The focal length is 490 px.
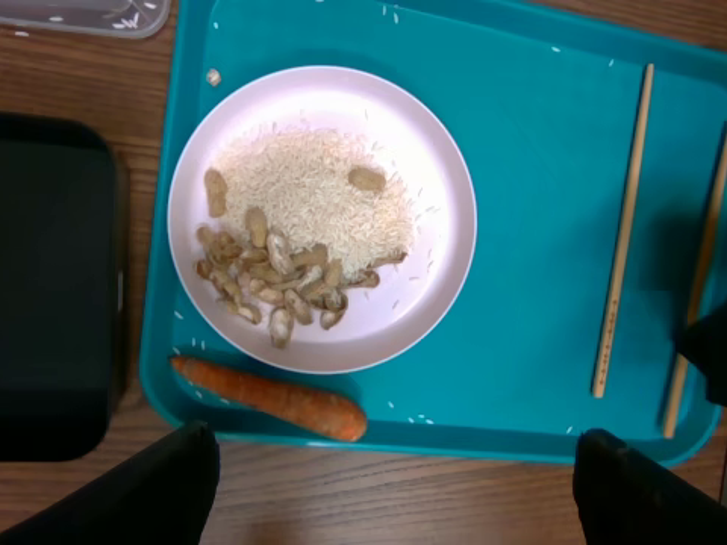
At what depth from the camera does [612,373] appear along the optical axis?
0.354m

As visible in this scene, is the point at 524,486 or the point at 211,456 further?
the point at 524,486

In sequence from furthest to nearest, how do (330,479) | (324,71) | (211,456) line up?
(330,479) → (324,71) → (211,456)

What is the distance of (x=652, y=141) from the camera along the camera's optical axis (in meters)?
0.339

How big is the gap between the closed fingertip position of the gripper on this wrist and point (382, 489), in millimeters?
280

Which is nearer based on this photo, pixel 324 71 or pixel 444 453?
pixel 324 71

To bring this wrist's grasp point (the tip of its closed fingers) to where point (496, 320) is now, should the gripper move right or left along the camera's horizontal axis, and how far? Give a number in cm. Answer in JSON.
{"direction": "right", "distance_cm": 8.7}

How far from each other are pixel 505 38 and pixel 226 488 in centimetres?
35.4

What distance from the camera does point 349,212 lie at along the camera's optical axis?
30.8 cm

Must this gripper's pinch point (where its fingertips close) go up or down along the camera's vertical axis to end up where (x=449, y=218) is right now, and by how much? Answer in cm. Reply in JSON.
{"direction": "up", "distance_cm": 6.9}

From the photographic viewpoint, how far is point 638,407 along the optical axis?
1.177ft

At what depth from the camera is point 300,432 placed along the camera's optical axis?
0.314m

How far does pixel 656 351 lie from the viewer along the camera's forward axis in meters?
0.356

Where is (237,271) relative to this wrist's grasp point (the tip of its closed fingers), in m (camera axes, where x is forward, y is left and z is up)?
(0.210, 0.082, 0.034)

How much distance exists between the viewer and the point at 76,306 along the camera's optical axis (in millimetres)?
310

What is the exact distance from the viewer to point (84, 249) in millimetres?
307

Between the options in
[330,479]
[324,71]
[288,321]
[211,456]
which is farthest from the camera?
[330,479]

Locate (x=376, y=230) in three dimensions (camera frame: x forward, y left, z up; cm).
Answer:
(31.3, -0.9, 2.6)

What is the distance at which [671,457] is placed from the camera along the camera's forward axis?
1.153ft

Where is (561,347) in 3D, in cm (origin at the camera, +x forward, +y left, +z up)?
(34.7, -14.3, -5.4)

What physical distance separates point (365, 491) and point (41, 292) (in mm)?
244

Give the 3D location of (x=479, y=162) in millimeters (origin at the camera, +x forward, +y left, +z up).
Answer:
(327, -78, 74)

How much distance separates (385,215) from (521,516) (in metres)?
0.250

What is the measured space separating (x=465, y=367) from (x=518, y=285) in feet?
0.224

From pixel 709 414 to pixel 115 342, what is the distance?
418mm

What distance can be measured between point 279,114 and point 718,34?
32.1 centimetres
